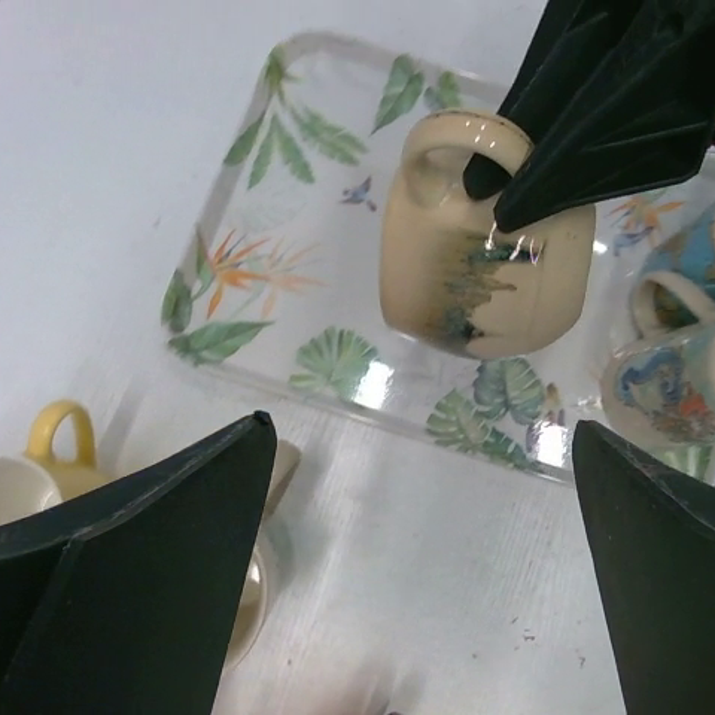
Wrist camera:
**Question:** Which of these two is farther away from the gripper's fingertips: the beige mug at (469, 289) or the tray at (271, 298)?
**Answer:** The tray.

**Question:** Quick one: is the yellow mug at (76, 475) closer to the lens than the beige mug at (469, 289), or farther?
**Answer:** Farther.

**Question:** Toward which side of the frame must the yellow mug at (76, 475) be moved to get to the tray at (271, 298)? Say left or right.
**Answer:** Right.

**Question:** The yellow mug at (76, 475) doesn't move. Which direction in the frame, up or down, does the beige mug at (469, 289) have to travel to reach it?
**Answer:** Down.

